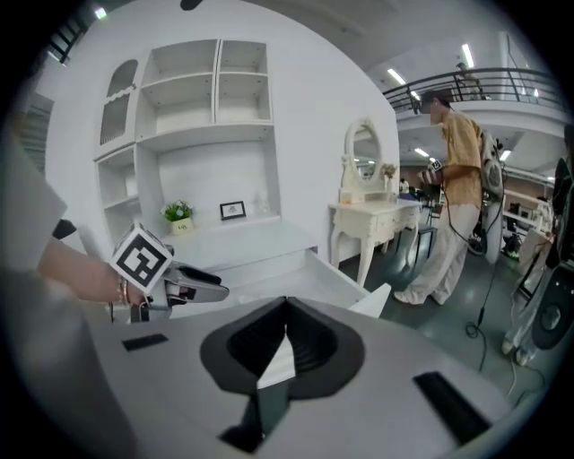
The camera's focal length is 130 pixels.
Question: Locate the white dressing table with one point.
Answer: (x=371, y=215)

